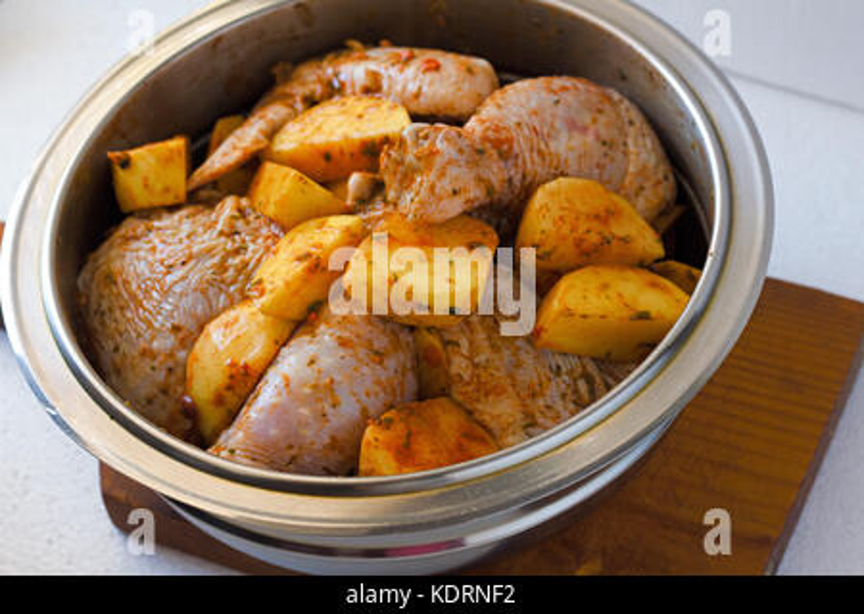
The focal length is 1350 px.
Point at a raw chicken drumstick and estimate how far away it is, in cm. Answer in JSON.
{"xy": [358, 77], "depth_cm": 50.9}
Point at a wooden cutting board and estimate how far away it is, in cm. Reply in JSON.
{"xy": [684, 471], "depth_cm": 50.0}
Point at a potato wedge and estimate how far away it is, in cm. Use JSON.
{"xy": [609, 313], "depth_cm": 43.7}
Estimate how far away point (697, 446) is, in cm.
50.6
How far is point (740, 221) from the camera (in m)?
0.445
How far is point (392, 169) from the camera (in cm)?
44.5
